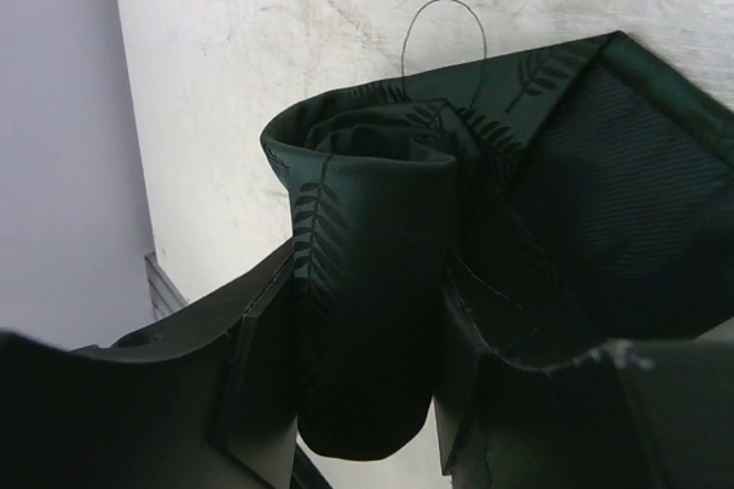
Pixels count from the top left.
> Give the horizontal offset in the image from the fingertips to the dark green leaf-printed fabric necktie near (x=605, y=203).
Looks like 5.8 cm right.
